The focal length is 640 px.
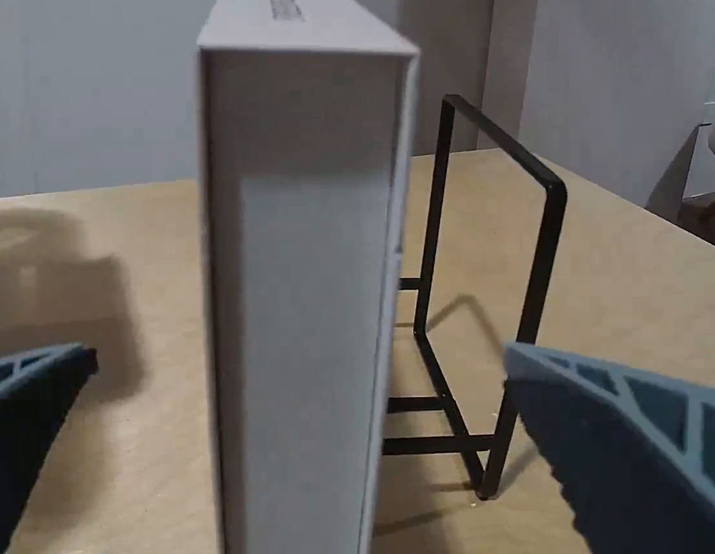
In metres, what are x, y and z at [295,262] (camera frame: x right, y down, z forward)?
(-0.010, -0.002, 0.100)

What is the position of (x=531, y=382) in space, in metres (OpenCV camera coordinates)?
(0.030, 0.019, 0.113)

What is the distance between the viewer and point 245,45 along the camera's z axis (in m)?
0.08

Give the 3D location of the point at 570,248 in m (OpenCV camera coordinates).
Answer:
(0.160, -0.019, 0.478)

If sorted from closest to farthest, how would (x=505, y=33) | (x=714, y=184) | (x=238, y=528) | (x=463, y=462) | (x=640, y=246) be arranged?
(x=238, y=528) → (x=463, y=462) → (x=640, y=246) → (x=505, y=33) → (x=714, y=184)

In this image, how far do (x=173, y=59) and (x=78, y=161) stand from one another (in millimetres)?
297

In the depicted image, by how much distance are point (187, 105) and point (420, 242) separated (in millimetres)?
1004

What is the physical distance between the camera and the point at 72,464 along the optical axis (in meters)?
0.26

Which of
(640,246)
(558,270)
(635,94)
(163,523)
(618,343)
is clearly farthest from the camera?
(635,94)

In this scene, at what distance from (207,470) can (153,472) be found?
0.074 feet

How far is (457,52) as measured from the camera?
179.6cm

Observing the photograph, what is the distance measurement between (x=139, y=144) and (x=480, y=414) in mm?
1174

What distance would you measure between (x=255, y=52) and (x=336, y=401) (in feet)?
0.21

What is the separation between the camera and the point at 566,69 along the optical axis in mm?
1759

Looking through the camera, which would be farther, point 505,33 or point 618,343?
point 505,33

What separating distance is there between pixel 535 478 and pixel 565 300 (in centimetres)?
15.6

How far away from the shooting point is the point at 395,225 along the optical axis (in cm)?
10.0

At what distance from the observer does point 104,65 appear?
3.921 feet

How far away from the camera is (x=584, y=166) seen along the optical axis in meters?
1.98

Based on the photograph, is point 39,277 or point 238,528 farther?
point 39,277

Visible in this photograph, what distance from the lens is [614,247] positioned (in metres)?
0.48

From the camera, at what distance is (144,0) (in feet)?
3.83

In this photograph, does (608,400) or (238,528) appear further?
(238,528)
